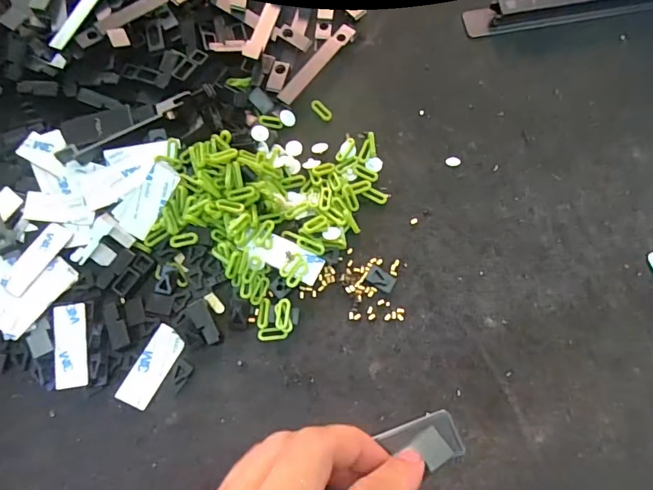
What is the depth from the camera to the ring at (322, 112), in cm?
32.5
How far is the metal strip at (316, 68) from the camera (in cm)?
33.1
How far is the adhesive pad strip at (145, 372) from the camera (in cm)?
27.5
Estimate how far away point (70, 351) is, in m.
0.273
